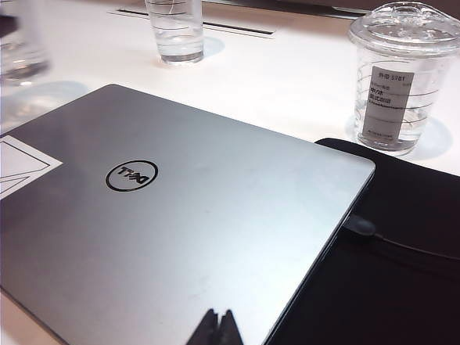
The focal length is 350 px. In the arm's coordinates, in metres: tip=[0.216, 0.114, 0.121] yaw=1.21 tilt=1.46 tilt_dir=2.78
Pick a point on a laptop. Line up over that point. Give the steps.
Laptop: at (180, 226)
Where the gripper would land: below the image
Error right in the image ~ -0.044 m
Error up in the image ~ 0.119 m
Image right, in the arm's axes = (cos(yaw), sin(yaw)) = (cos(1.21), sin(1.21)) = (0.353, 0.936)
Image up, in the arm's axes = (-sin(yaw), cos(yaw)) = (-0.936, 0.353)
Move = error right * image right + error up * image up = -0.044 * (0.353, 0.936) + 0.119 * (-0.936, 0.353) = (-0.127, 0.001) m
Goal = tip + move = (0.216, 0.114) + (-0.127, 0.001) = (0.089, 0.115) m
Length of the move = sqrt((-0.127)**2 + 0.001**2) = 0.127 m
Lined up before moving (within 0.02 m)? 0.127 >= 0.02, so no
